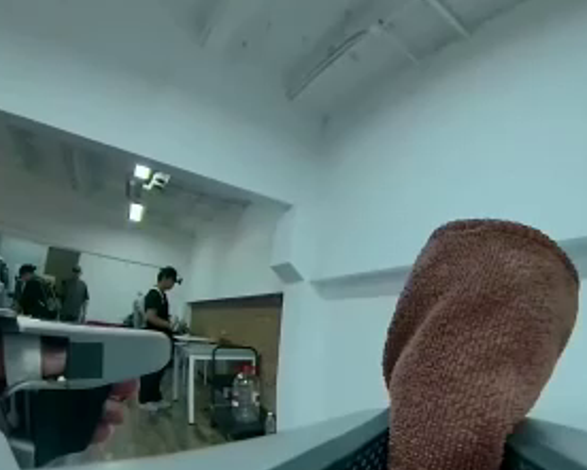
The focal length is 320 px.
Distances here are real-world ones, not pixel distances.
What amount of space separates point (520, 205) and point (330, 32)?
1.983 metres

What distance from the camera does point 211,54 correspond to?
2.691 meters

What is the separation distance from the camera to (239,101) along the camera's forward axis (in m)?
2.733

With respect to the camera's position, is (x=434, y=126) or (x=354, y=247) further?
(x=354, y=247)

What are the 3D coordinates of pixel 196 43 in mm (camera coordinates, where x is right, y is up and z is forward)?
(-891, 1525, 2642)

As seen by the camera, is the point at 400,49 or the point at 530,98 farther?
the point at 400,49

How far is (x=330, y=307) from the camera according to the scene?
2.480 meters

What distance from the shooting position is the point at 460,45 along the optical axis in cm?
172.5

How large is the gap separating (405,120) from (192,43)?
6.137ft

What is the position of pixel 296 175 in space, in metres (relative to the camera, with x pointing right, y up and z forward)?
(0.016, 0.500, 2.829)

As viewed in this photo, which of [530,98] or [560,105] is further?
[530,98]

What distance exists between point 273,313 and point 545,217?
279.2 cm

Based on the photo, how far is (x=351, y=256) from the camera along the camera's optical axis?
2.124 m

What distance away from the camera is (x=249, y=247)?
414.1 centimetres

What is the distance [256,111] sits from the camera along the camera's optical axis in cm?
278.7

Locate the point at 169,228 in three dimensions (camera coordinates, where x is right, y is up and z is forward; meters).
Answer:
(-2.522, 0.137, 6.992)

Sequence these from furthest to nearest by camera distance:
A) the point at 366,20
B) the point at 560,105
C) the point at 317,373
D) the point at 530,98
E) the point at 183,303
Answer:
the point at 183,303
the point at 317,373
the point at 366,20
the point at 530,98
the point at 560,105

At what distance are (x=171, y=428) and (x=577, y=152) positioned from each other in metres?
3.747

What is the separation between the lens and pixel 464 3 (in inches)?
60.92

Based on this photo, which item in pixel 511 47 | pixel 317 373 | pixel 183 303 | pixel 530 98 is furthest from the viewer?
pixel 183 303

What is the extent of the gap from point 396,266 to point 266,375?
2.110 metres

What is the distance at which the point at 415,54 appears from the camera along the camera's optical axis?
2.026 m

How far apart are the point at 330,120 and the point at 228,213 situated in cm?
286.9
